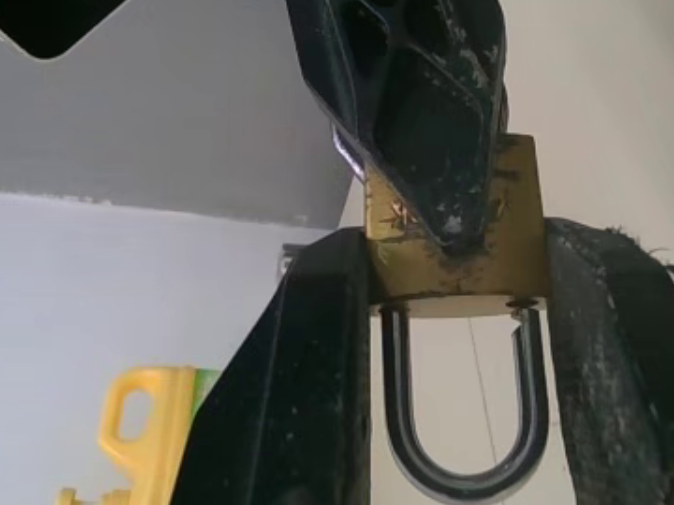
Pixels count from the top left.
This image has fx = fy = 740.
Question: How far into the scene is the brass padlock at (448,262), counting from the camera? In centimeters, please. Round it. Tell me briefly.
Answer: About 9 centimetres from the camera.

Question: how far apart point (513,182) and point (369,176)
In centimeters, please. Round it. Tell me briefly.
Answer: Around 2 centimetres, point to point.

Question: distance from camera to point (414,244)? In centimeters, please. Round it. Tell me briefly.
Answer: The depth is 9 centimetres.

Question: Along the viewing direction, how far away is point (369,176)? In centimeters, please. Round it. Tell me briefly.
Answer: Around 10 centimetres.

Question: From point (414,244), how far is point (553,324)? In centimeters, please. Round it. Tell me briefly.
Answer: About 2 centimetres apart.

